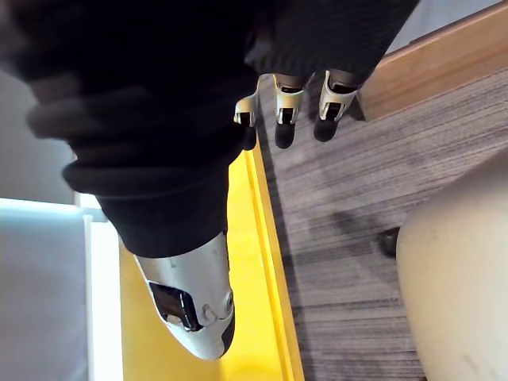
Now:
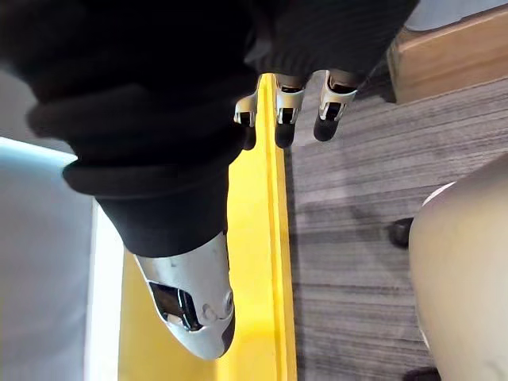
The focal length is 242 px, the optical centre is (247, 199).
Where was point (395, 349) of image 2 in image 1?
[405, 362]
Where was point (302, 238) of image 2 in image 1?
[296, 259]
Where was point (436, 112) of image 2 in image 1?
[403, 124]
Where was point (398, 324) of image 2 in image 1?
[403, 335]
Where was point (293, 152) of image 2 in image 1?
[276, 176]
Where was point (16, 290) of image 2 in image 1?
[12, 349]
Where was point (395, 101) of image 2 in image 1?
[364, 119]
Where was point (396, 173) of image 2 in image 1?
[376, 185]
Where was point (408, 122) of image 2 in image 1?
[379, 137]
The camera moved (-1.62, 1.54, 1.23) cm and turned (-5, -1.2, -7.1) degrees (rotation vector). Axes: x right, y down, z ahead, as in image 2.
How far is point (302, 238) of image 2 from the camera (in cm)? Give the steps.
Same point in image 1: (296, 259)
Lens distortion: small
With the camera's turn undone = (296, 259) rotated by (5, 1.2, 7.1) degrees = (294, 243)
Disparity in x = 294 - 302 = -8 px, too small to triangulate
Estimated depth: about 61.9 cm
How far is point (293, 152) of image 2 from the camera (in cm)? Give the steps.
Same point in image 1: (276, 176)
Lens distortion: small
With the camera's turn undone = (276, 176) rotated by (5, 1.2, 7.1) degrees = (285, 159)
Disparity in x = 285 - 293 = -8 px, too small to triangulate
Estimated depth: about 66.4 cm
